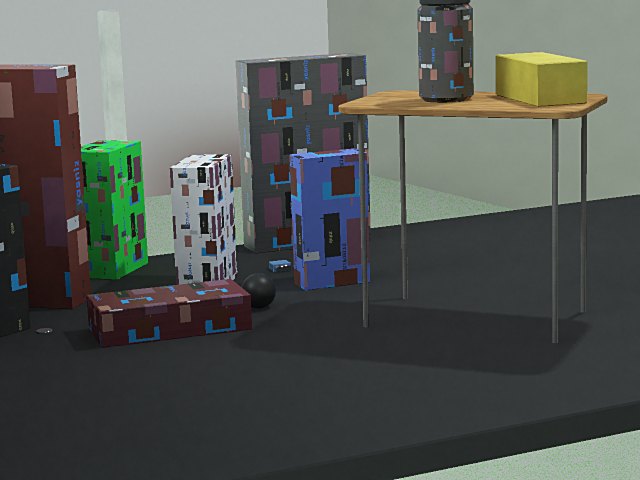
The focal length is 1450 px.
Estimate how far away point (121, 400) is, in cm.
144.3
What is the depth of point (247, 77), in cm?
201.6
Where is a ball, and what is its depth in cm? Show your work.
Position in the image: (260, 289)
Edge pixels: (252, 274), (267, 305)
Size in pixels = sqrt((267 - 252)^2 + (305 - 274)^2) = 34 px
Actual size: about 4.3 cm
Depth = focal length * actual size / size in pixels = 1450 * 4.3 / 34 = 183.4 cm
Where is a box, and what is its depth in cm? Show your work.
Position in the image: (114, 208)
Edge pixels: (110, 140), (119, 277)
Size in pixels = sqrt((119 - 110)^2 + (277 - 140)^2) = 137 px
Actual size: about 18.8 cm
Depth = focal length * actual size / size in pixels = 1450 * 18.8 / 137 = 199.0 cm
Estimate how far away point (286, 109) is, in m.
2.046
